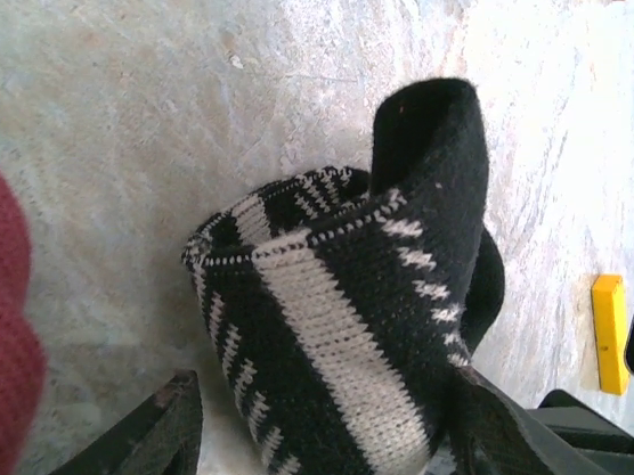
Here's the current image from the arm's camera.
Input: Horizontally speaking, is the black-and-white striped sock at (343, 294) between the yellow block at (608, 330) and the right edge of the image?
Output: No
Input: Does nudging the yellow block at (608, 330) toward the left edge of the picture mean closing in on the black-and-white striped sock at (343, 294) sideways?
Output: Yes
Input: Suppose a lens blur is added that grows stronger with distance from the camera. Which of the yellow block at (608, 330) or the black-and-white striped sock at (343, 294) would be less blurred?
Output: The black-and-white striped sock
